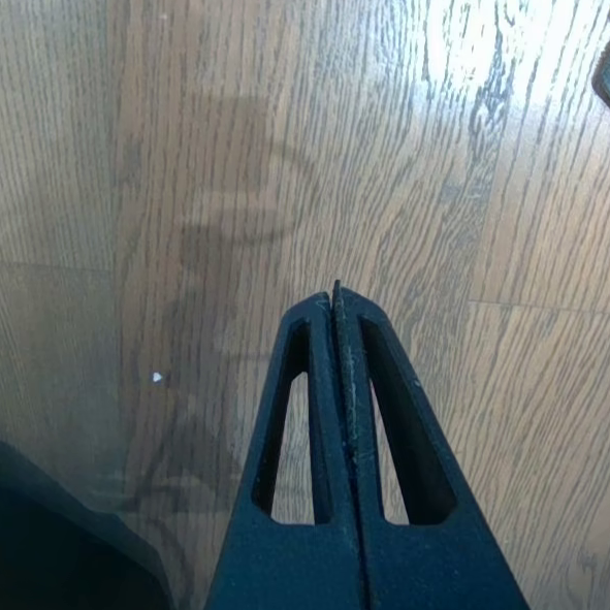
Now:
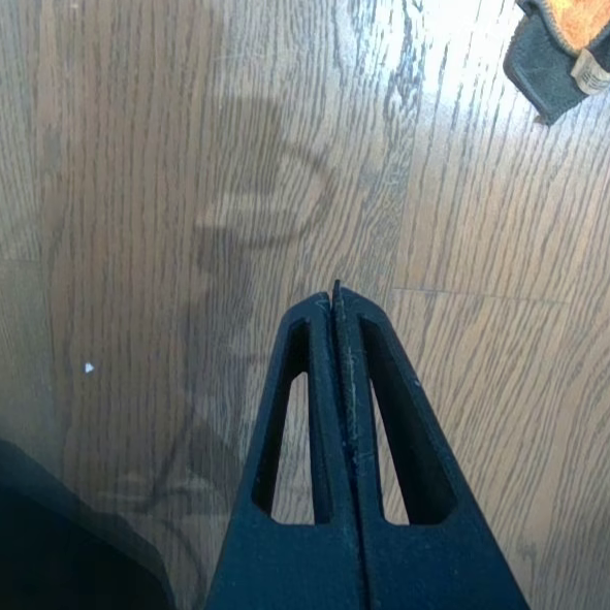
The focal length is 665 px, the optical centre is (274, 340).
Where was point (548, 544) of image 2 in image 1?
[609, 555]
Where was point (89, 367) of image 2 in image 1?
[157, 377]
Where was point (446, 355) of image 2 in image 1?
[518, 368]
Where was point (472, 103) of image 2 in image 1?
[558, 118]
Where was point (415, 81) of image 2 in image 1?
[503, 95]
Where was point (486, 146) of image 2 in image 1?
[570, 160]
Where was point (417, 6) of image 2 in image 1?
[509, 21]
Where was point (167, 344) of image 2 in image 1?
[238, 354]
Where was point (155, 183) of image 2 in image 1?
[235, 194]
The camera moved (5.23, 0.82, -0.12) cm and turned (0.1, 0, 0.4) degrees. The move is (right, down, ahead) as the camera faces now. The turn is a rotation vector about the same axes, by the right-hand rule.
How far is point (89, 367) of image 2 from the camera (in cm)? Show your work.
In image 1: (157, 377)
Lens distortion: small
Corrected for the turn = (157, 377) rotated by (-0.1, 0, -0.4) degrees = (157, 379)
Shift in x = 157 - 89 = 68 px
Pixels from centre = 157 - 274 = -117 px
Depth = (focal length * move right - pixels from centre * move ahead) / shift = (665 * 5.23 - (-117) * (-0.12)) / 68 = (3477.95 - 14.04) / 68 = 3463.91 / 68 = 50.9 cm
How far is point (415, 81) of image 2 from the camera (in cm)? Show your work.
In image 1: (503, 95)
Lens distortion: small
Corrected for the turn = (503, 95) rotated by (-0.1, 0, -0.4) degrees = (501, 95)
Shift in x = 501 - 415 = 86 px
Pixels from centre = 501 - 274 = 227 px
Depth = (focal length * move right - pixels from centre * move ahead) / shift = (665 * 5.23 - 227 * (-0.12)) / 86 = (3477.95 - (-27.24)) / 86 = 3505.19 / 86 = 40.8 cm
